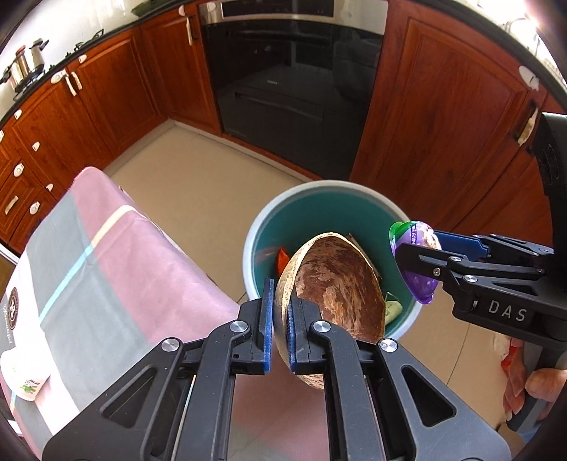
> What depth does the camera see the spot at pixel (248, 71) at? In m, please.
Approximately 0.554 meters.
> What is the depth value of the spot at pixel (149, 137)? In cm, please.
105.7 centimeters, roughly.
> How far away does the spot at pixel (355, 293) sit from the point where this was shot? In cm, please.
14.8 centimeters from the camera.
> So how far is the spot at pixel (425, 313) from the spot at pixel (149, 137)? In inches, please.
My estimate is 63.3 inches.
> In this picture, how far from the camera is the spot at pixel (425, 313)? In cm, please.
That's 59.0 centimeters.
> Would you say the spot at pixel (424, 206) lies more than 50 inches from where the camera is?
No
